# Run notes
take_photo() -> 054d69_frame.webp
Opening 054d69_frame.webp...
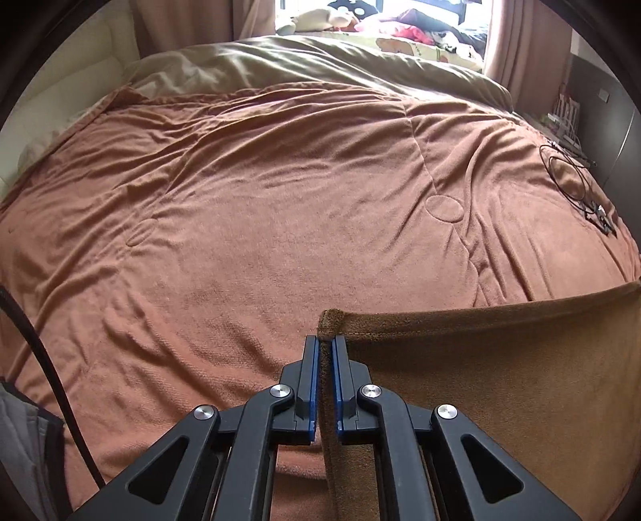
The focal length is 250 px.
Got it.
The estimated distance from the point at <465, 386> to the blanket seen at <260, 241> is 216 mm.
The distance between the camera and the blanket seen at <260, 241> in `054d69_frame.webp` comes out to 236 mm.
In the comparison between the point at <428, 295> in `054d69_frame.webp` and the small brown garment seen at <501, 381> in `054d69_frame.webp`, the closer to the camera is the small brown garment seen at <501, 381> in `054d69_frame.webp`.
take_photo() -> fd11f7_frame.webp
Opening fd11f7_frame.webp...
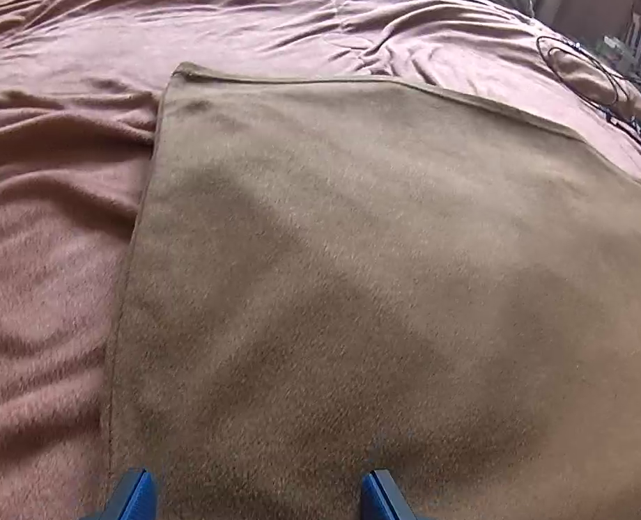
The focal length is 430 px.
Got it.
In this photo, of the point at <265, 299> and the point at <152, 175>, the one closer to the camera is the point at <265, 299>.
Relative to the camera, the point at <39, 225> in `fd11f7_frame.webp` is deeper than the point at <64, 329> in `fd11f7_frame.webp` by 31 mm.
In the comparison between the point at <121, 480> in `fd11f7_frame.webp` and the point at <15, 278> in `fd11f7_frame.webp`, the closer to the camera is the point at <121, 480> in `fd11f7_frame.webp`.
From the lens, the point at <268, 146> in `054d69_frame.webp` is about 316 mm away.
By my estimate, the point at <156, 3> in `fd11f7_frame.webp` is 436 mm from the camera.
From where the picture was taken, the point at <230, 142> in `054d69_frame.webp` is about 326 mm away.
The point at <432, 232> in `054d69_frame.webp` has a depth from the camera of 243 mm.
